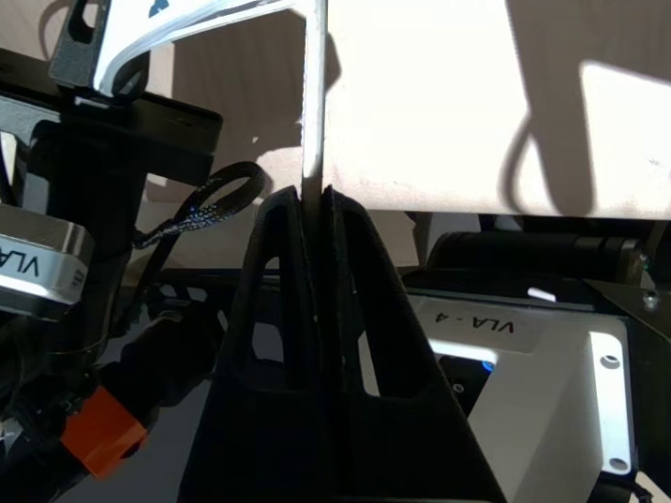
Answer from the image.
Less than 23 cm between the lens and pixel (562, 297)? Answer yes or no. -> No
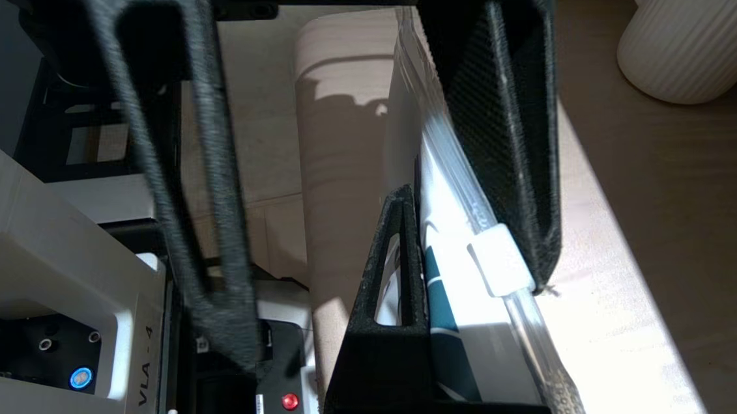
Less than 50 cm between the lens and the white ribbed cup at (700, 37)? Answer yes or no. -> Yes
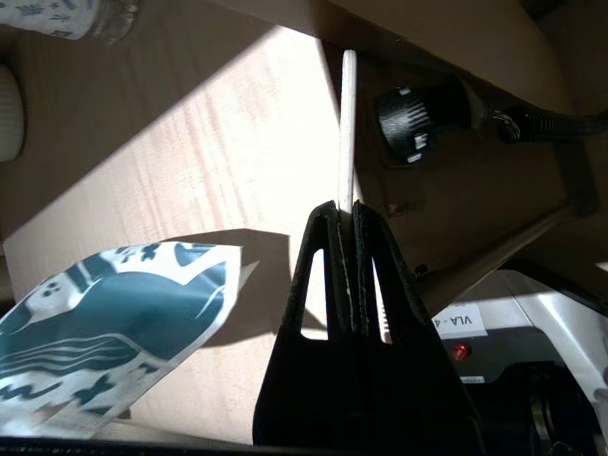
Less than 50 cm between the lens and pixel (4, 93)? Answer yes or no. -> Yes
